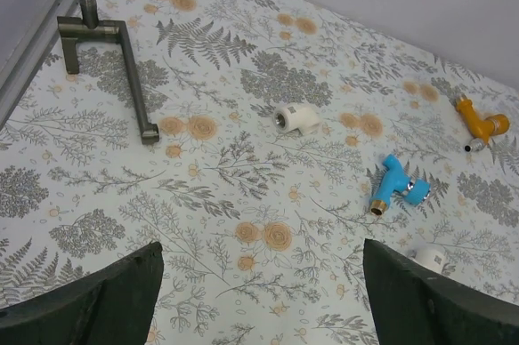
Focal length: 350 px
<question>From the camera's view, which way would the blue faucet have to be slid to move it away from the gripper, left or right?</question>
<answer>right</answer>
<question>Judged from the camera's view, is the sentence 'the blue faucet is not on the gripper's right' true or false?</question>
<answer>false</answer>
